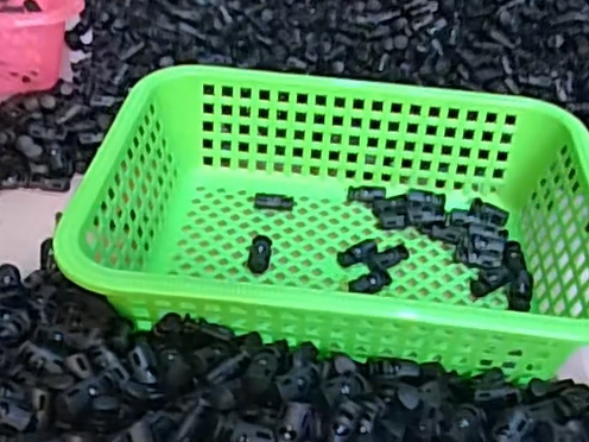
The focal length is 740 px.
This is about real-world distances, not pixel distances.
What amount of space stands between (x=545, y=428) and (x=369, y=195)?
0.744 ft

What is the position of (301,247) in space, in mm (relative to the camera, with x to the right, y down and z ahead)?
(4, 18, 494)

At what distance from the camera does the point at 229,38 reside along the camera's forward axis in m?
0.67

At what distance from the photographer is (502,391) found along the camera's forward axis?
37.1 centimetres

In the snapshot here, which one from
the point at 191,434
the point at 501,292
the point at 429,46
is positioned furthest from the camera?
the point at 429,46

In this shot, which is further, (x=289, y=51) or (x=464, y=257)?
(x=289, y=51)

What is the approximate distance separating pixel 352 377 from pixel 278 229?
16.9cm

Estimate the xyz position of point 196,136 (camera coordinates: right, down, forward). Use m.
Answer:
(-0.071, -0.061, 0.538)

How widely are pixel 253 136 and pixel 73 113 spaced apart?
14.8cm

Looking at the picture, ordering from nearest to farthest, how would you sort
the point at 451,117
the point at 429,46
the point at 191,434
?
the point at 191,434 < the point at 451,117 < the point at 429,46

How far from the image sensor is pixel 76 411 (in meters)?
0.31

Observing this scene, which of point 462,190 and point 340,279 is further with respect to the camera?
point 462,190

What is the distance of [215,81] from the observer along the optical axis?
1.718 feet

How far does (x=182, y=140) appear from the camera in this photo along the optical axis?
533 millimetres

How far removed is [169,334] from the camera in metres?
0.38

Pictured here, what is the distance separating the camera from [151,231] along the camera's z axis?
0.48m

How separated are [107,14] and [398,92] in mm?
350

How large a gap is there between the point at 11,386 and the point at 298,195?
26.4 cm

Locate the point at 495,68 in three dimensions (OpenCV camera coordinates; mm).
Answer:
(171, -130, 630)

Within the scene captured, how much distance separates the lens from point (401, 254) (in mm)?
483

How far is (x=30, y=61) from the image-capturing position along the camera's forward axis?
1.914ft

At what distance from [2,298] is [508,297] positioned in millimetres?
299
